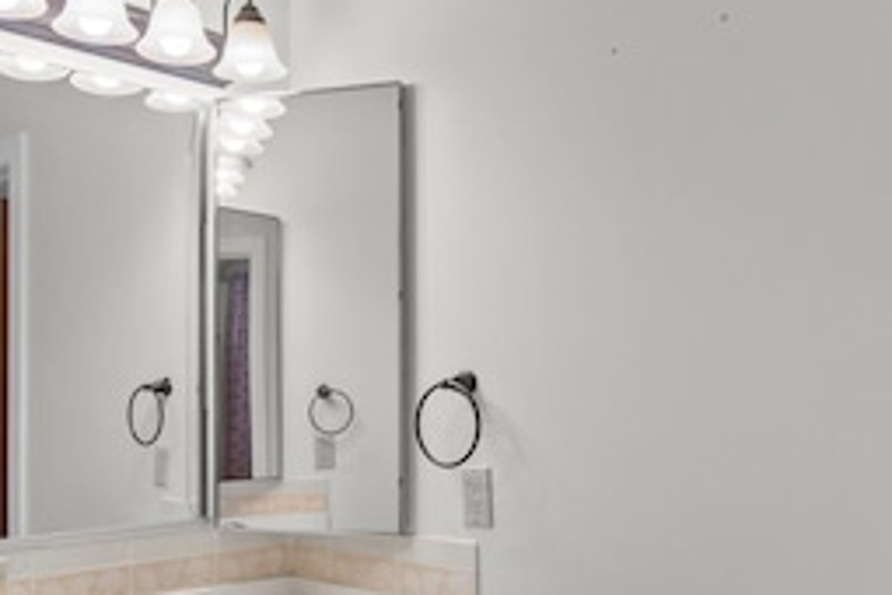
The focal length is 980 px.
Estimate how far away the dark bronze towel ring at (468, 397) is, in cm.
199.1
